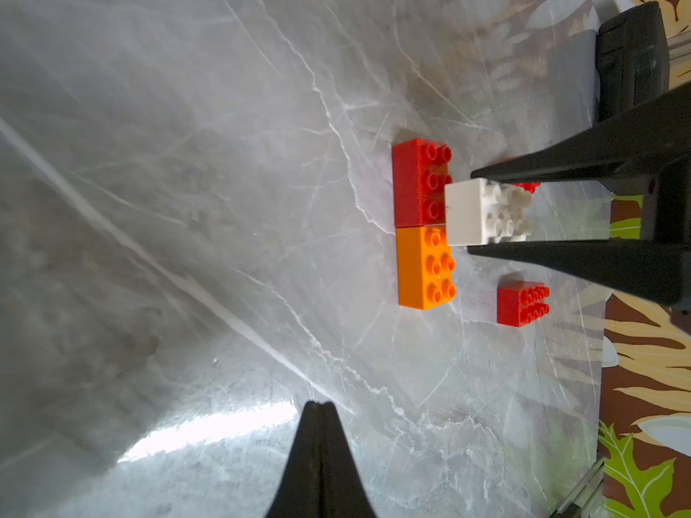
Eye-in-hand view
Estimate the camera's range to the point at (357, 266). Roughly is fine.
17cm
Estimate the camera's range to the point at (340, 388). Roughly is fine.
16cm
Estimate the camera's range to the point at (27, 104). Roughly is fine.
8cm
